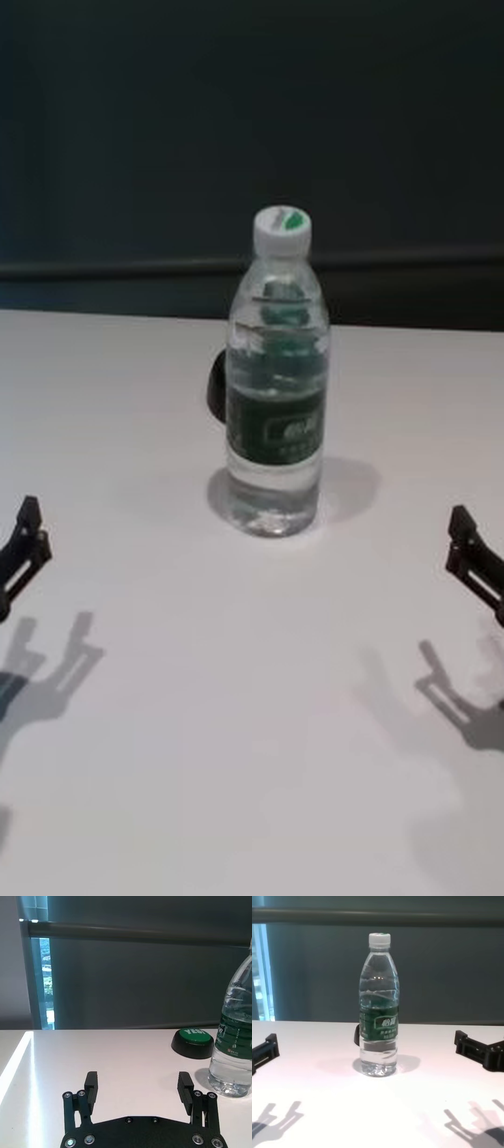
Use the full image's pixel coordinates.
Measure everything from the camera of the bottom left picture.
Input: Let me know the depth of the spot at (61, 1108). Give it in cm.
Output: ~27.2 cm
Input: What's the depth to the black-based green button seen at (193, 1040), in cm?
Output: ~40.2 cm
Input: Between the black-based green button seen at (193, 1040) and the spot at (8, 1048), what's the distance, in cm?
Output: ~36.5 cm
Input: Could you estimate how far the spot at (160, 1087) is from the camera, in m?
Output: ~0.321 m
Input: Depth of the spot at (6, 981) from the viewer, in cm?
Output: ~48.7 cm
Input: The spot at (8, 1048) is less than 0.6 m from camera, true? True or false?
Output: true
